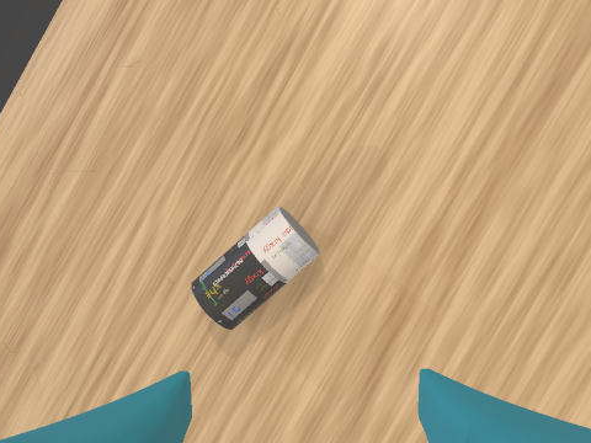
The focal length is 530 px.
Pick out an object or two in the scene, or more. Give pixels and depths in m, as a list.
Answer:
- battery (254, 268): 0.261 m

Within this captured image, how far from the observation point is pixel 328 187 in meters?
0.29

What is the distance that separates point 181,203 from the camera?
0.31 meters

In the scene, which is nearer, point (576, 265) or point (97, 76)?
point (576, 265)

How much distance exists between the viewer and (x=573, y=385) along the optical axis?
0.25m

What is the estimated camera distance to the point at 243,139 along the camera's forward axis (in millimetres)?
303

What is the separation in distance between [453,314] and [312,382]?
0.269 feet

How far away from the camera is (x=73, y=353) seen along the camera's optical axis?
0.32 meters

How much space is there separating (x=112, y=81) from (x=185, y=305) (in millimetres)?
144

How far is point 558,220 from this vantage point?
26.0 cm

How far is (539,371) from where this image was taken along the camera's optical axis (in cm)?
25.6

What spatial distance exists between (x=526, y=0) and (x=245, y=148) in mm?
166

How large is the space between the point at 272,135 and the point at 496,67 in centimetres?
12.3

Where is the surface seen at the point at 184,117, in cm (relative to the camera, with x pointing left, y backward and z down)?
(6.5, -31.3, -6.1)

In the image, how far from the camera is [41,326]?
32.4 centimetres

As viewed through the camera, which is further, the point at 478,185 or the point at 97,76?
the point at 97,76

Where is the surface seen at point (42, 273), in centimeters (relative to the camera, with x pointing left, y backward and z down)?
(15.4, -32.7, 3.2)
